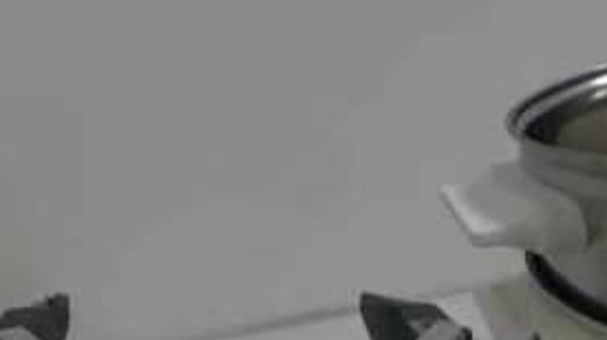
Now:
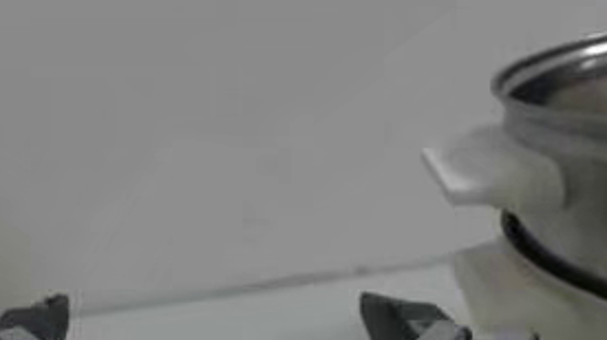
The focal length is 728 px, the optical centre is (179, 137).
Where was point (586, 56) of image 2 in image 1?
[597, 86]
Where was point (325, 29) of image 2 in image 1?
[337, 65]
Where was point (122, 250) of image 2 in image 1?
[146, 291]
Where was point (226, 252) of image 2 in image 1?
[249, 289]
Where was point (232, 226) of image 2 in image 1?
[254, 263]
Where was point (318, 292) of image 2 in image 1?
[344, 326]
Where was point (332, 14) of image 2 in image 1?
[342, 50]
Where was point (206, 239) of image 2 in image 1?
[228, 277]
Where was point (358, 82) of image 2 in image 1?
[372, 115]
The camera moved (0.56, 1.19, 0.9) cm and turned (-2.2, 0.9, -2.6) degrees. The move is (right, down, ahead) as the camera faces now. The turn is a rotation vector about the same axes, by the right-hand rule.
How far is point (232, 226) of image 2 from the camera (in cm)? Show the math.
In image 1: (254, 263)
Lens distortion: small
Without the rotation = (254, 263) rotated by (2.2, -0.9, 2.6) degrees = (237, 237)
Parallax in y = 237 - 226 = 11 px
Pixels from centre = 237 - 137 = 100 px
Depth = (focal length × move down - pixels from centre × move ahead) / parallax = (728 × 1.19 - 100 × 0.9) / 11 = (866.32 - 90) / 11 = 776.32 / 11 = 70.6 cm
